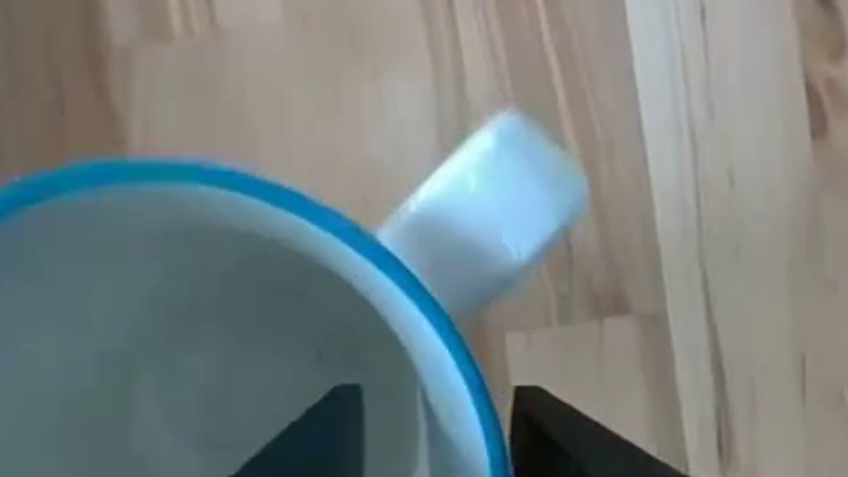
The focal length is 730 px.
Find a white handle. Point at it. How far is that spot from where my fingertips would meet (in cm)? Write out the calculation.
Where the fingertips would meet: at (449, 420), depth ≈ 11.0 cm
White handle: at (498, 201), depth ≈ 9.5 cm
Ahead = object depth − fingertip depth = 9.5 − 11.0 = -1.5 cm
Right of the fingertips ≈ 0.5 cm
Down from the fingertips ≈ -3.1 cm
Total distance = √(ahead² + right² + down²) = √((-1.5)² + 0.5² + (-3.1)²) = 3.5 cm
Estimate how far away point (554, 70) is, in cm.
18.7
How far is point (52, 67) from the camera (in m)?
0.185
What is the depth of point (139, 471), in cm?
13.0
